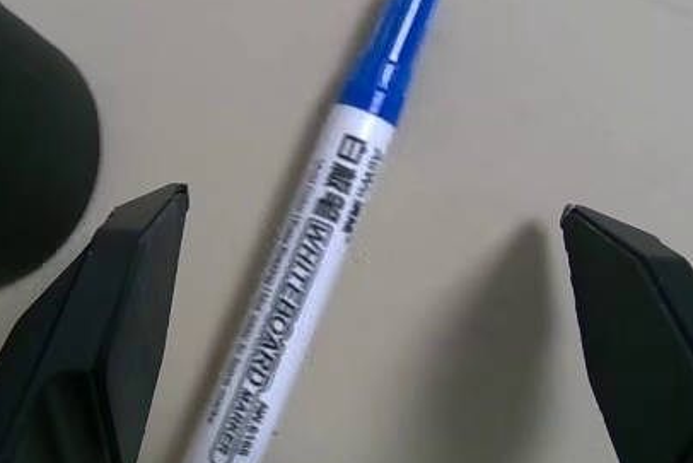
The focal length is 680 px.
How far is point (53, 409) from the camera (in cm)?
7.4
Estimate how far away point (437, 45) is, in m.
0.145
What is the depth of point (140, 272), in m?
0.092
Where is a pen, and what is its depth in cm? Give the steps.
Location: (222, 458)
Endpoints: (263, 270), (326, 297)
Size in pixels = √((326 − 263)² + (297 − 270)²) = 69 px
Actual size ≈ 1.4 cm
Depth = focal length × actual size ÷ size in pixels = 680 × 1.4 ÷ 69 = 13.8 cm
